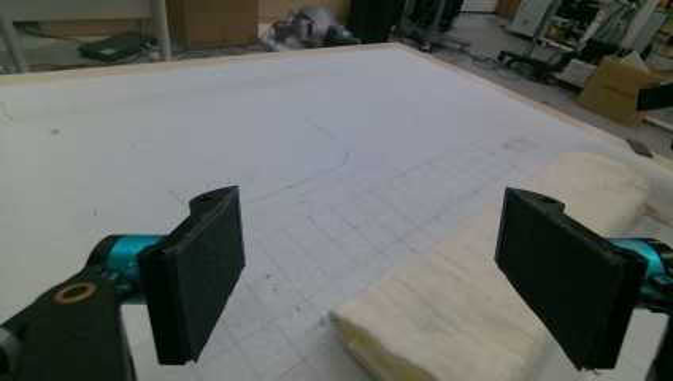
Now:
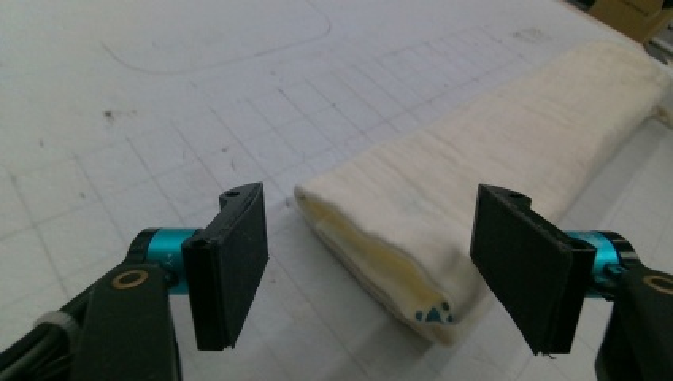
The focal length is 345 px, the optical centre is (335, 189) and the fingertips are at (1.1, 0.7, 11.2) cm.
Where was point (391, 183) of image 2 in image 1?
[409, 304]
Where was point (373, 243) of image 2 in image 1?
[399, 364]
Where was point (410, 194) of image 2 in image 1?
[426, 313]
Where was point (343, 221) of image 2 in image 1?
[372, 342]
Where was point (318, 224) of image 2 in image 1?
[350, 343]
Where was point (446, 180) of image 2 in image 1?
[455, 298]
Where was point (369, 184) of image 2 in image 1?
[391, 304]
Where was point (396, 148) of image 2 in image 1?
[410, 271]
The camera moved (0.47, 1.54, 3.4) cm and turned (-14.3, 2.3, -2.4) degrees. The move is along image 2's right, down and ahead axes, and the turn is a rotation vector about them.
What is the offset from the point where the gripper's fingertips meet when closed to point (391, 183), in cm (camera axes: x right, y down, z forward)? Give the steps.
Match in image 1: (409, 304)
Lens distortion: small
With the camera's turn undone = (409, 304) rotated by (14.3, -2.3, 2.4) degrees = (388, 216)
Shift in y = 216 - 183 = 33 px
Pixels from centre = 216 - 189 = 27 px
Depth = (focal length * move down - pixels from centre * move ahead) / shift = (345 * 1.54 - 27 * 3.4) / 33 = (531.3 - 91.8) / 33 = 439.5 / 33 = 13.3 cm
Right of the camera = (x - centre x) * depth / focal length = (391 - 335) * 13.3 / 345 = 2.2 cm
Down from the camera = (y - centre y) * depth / focal length = (183 - 189) * 13.3 / 345 = -0.2 cm
Offset = (right, down, depth) - fingertips = (2.2, -0.2, 13.3) - (1.1, 0.7, 11.2) = (1.1, -0.9, 2.1) cm
Would the fingertips close on that exact spot? no
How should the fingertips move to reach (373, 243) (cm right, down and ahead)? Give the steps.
Match in image 1: (399, 364)
Lens distortion: small, but the parallax is too slight for a reliable depth
Depth ~ 10.2 cm
Right of the camera = (x - centre x) * depth / focal length = (373 - 335) * 10.2 / 345 = 1.1 cm
Down from the camera = (y - centre y) * depth / focal length = (243 - 189) * 10.2 / 345 = 1.6 cm
Offset = (right, down, depth) - fingertips = (1.1, 1.6, 10.2) - (1.1, 0.7, 11.2) = (0.0, 0.9, -1.0) cm
Would the fingertips close on that exact spot? yes
